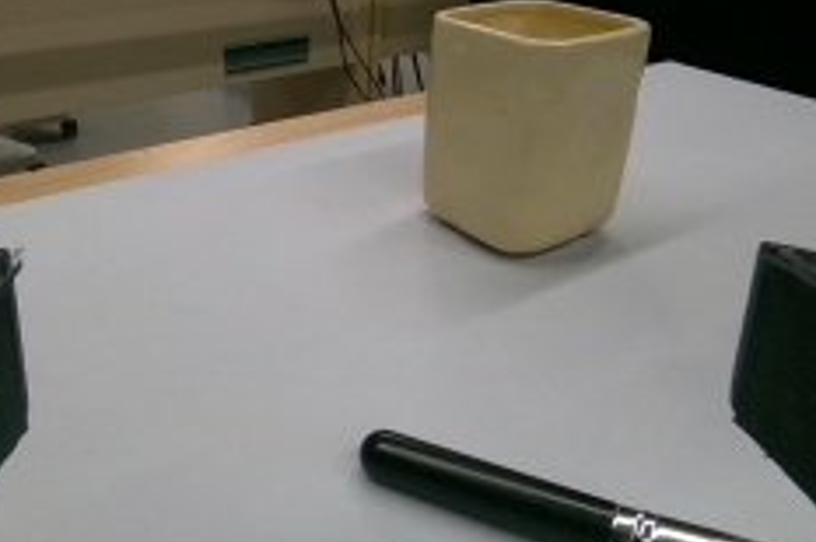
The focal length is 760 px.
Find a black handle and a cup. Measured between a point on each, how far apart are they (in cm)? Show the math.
Black handle: pixel (513, 501), depth ≈ 22.8 cm
Cup: pixel (537, 61), depth ≈ 33.1 cm
Gap in the image plane ≈ 16.1 cm
Depth gap = 33.1 − 22.8 = 10.3 cm
Straight-line distance = √(gap in the image plane² + depth gap²) = √(16.1² + 10.3²) = 19.1 cm
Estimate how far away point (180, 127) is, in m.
2.303
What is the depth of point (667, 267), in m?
0.377
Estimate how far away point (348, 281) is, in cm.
36.5
